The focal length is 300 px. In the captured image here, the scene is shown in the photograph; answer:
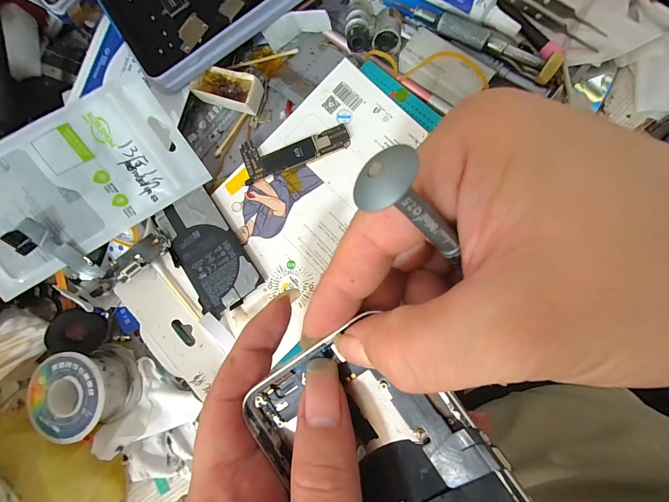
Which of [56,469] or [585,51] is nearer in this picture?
[56,469]

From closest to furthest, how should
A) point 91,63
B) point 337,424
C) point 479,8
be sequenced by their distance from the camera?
point 337,424 → point 479,8 → point 91,63

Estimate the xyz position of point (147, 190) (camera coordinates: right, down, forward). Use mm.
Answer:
(-129, -42, 205)

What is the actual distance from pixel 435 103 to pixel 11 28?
1.035 feet

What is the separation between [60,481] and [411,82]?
336 mm

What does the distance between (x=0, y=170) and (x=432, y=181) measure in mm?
257

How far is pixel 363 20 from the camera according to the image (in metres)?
0.205

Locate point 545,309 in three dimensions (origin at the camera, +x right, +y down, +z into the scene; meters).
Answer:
(0.045, 0.013, 0.063)

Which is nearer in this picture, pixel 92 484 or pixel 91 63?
pixel 92 484

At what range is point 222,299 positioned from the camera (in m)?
0.200

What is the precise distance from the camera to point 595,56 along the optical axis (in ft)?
0.655

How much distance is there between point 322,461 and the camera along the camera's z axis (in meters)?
0.092

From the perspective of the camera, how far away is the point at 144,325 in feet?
0.657

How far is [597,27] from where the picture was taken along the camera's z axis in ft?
0.654

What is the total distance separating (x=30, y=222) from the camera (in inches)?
7.21

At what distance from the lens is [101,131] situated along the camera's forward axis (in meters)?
0.194

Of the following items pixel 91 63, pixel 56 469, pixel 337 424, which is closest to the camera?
pixel 337 424

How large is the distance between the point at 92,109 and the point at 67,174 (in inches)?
1.78

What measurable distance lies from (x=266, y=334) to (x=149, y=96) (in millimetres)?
182

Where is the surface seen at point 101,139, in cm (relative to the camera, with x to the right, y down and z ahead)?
(-15.3, -7.3, 19.4)

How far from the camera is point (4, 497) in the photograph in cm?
16.8

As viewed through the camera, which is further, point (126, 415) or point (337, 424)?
point (126, 415)
